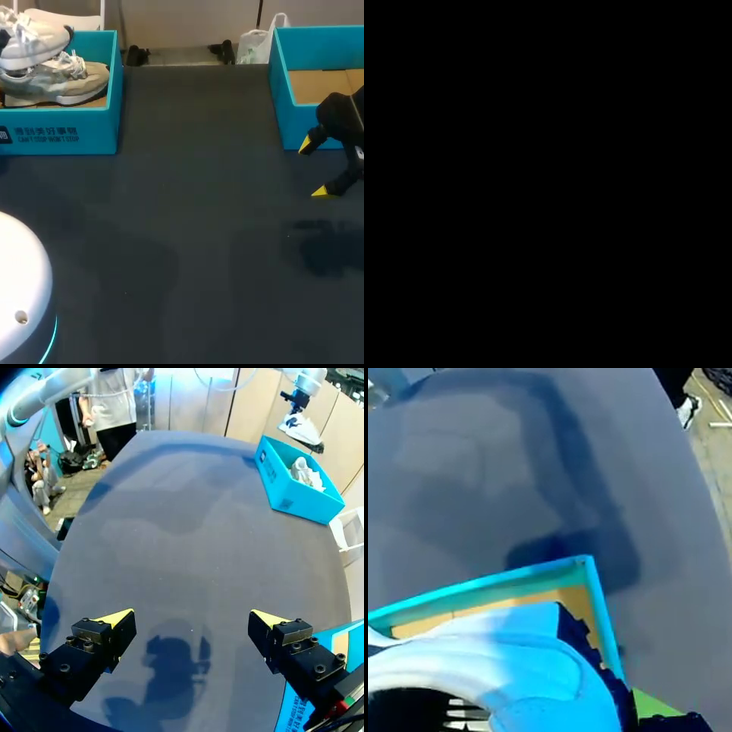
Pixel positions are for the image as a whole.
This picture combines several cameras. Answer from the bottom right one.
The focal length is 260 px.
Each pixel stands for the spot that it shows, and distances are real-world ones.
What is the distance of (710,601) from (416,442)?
0.653 metres

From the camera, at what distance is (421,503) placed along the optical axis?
432 mm

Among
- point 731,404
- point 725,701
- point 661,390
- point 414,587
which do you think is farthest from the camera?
point 731,404

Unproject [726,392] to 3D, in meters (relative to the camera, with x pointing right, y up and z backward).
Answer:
(1.187, 1.286, -1.318)

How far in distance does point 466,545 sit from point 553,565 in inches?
8.68

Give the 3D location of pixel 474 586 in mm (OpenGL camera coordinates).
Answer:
(-73, -32, -235)

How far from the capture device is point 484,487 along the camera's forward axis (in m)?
0.418

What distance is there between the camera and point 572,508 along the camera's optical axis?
1.275ft

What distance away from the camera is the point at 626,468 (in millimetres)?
394

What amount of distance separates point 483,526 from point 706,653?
40.5 centimetres

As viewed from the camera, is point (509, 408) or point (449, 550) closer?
point (449, 550)

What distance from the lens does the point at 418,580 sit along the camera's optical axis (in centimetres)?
40.0

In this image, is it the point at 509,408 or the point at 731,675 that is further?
the point at 509,408

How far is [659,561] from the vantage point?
13.92 inches

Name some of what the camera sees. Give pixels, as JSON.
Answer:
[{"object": "shoe", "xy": [531, 697]}]

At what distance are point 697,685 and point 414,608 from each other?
41.4cm

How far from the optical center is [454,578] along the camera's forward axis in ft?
1.281

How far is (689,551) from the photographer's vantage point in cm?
35.1
